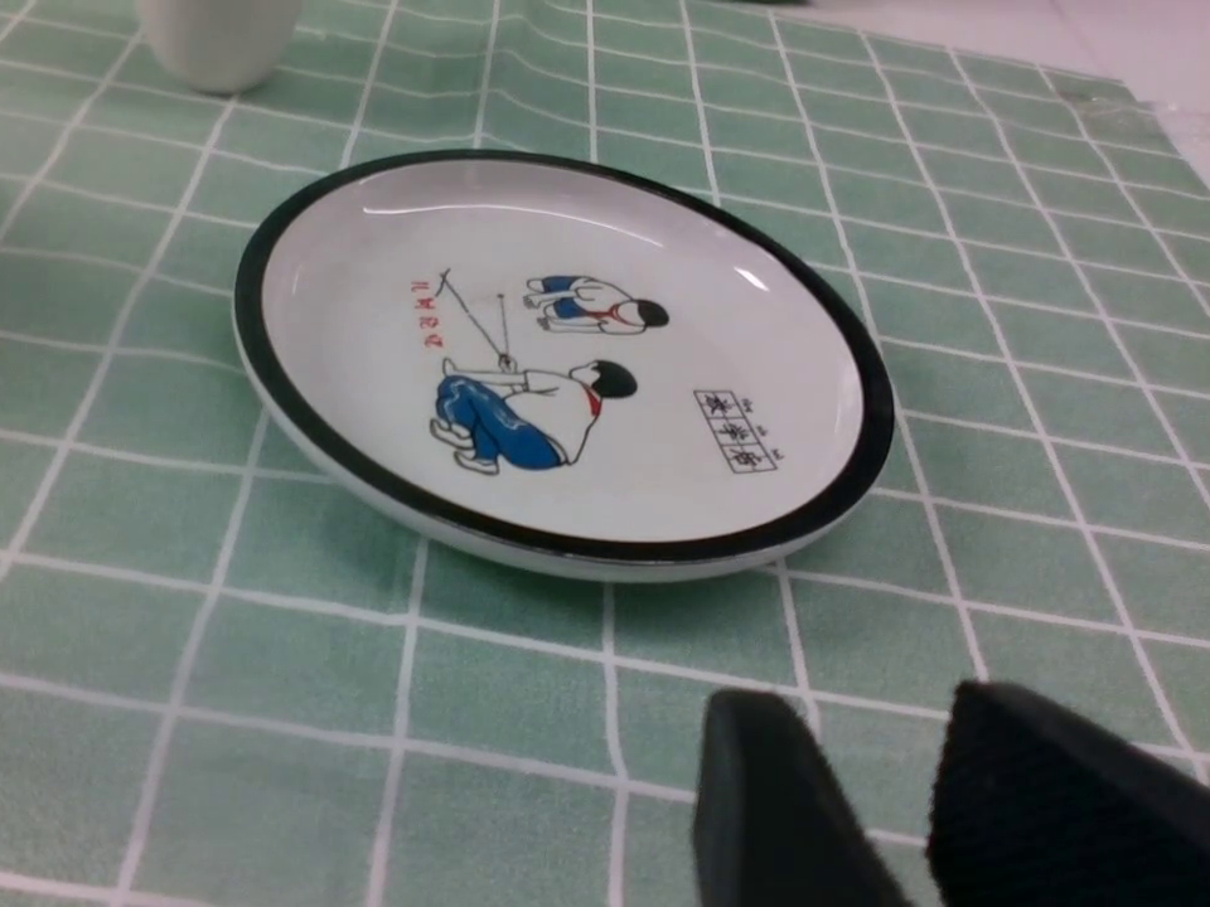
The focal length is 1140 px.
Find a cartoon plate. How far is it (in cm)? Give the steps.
Position in the image: (562, 360)
Edge pixels: (235, 290), (890, 446)
Size in the image = √((890 - 235)² + (446 - 290)²) = 673 px
Real size ≈ 18.8 cm
Distance from the camera = focal length · real size / size in the image = 1140 · 18.8 / 673 = 31.8 cm
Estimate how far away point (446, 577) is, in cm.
28.3
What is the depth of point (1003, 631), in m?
0.302
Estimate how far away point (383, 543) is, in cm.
28.7
